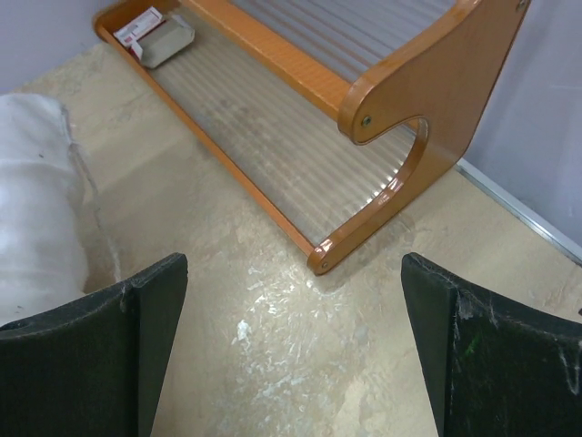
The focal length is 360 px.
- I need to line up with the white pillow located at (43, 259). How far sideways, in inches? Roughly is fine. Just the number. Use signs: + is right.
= -5
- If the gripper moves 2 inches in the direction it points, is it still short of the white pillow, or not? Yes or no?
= No
